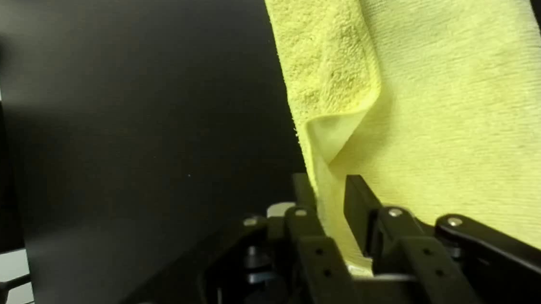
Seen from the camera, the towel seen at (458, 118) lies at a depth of 19 centimeters.
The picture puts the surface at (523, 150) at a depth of 17 centimeters.
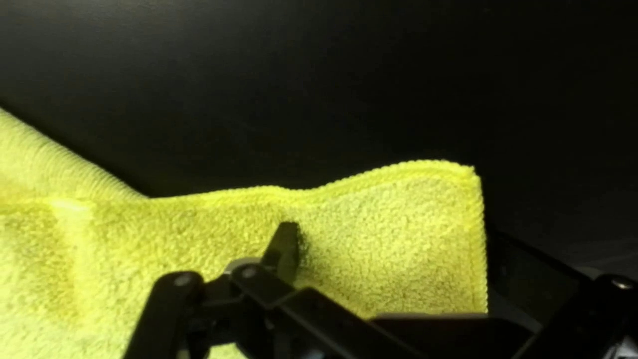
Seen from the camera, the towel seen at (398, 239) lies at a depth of 15 centimeters.
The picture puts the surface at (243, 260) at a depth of 16 centimeters.
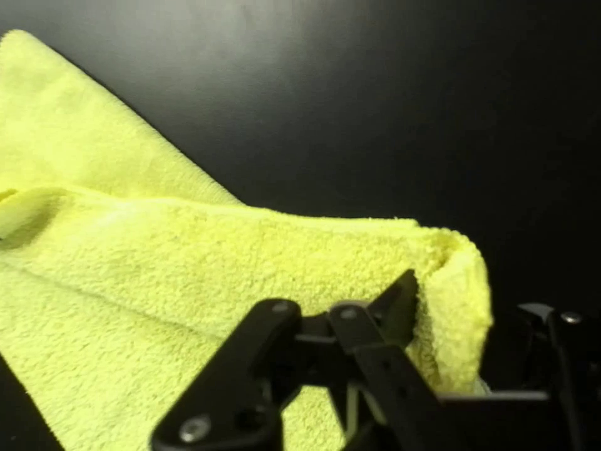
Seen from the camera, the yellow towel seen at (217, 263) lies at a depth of 21 centimeters.
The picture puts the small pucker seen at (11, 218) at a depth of 25 centimeters.
